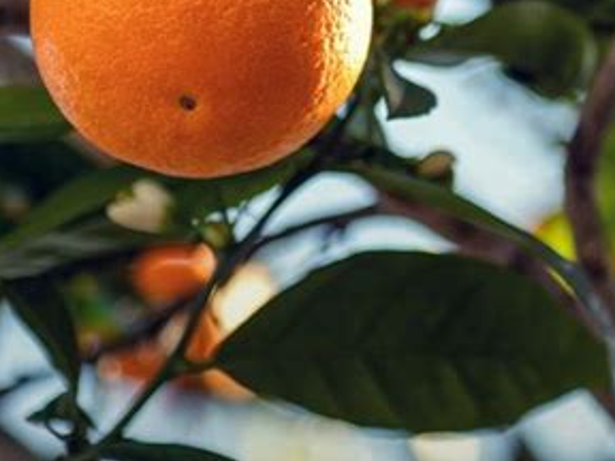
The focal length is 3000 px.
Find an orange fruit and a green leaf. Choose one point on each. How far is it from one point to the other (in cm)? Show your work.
Orange fruit: pixel (201, 11), depth ≈ 60.4 cm
Green leaf: pixel (415, 344), depth ≈ 72.1 cm
Offset in the image plane ≈ 9.3 cm
Depth offset = 72.1 − 60.4 = 11.7 cm
Distance = √(offset in the image plane² + depth offset²) = √(9.3² + 11.7²) = 14.9 cm
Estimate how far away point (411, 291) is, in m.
0.721
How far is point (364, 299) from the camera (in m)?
0.720
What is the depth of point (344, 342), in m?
0.718
